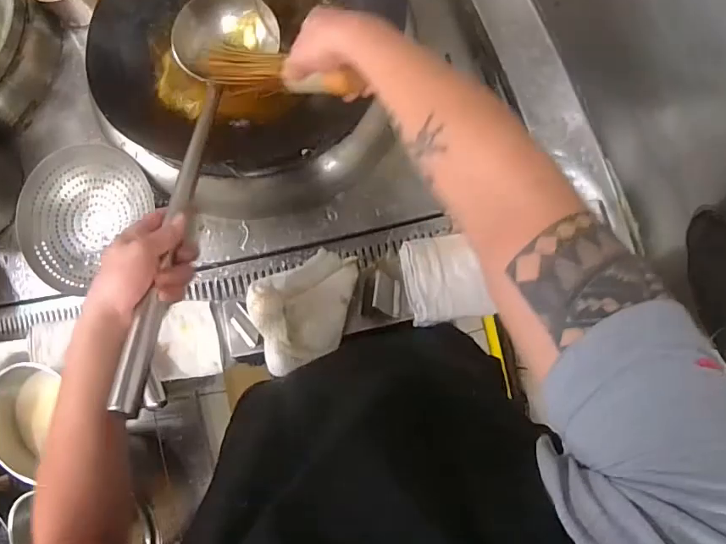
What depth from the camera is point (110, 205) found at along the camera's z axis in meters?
0.719

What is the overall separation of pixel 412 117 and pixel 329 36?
0.144m

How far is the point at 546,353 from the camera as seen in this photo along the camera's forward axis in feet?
0.907

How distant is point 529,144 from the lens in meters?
0.318

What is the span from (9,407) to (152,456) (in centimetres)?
43.9

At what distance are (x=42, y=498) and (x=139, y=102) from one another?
1.726ft

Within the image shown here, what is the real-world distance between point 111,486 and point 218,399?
1.053 metres

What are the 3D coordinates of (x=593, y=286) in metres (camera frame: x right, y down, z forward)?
(0.128, 0.011, 0.269)

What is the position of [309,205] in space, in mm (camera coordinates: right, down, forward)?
(-83, -104, 808)

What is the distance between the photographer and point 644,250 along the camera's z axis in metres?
0.682

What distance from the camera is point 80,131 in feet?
2.587

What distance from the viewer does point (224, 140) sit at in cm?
67.2

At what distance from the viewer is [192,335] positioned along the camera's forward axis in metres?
0.684

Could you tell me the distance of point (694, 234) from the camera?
1.612ft

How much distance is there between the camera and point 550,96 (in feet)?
2.415

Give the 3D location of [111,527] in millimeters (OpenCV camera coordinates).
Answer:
(-197, 226, 366)
